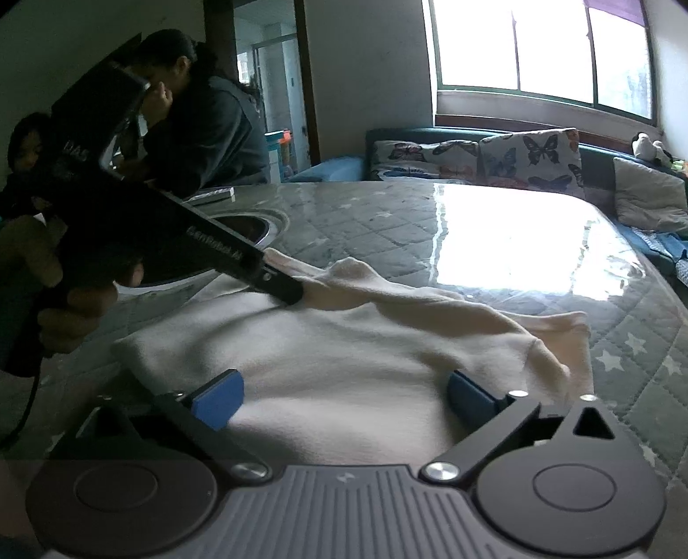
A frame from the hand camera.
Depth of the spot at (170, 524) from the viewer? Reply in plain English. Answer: The spot at (170, 524) has a depth from the camera of 3 centimeters.
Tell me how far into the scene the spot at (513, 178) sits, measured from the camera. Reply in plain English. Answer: The distance between the lens and the spot at (513, 178) is 157 centimeters.
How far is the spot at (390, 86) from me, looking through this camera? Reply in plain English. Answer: The depth at the spot at (390, 86) is 179 centimeters.
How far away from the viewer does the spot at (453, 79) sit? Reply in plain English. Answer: Relative to the camera, the spot at (453, 79) sits at a depth of 223 centimeters.
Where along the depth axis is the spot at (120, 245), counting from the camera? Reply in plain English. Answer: Measured from the camera, the spot at (120, 245) is 13 centimeters away.
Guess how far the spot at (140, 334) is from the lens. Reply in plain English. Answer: The spot at (140, 334) sits 19 centimeters from the camera.
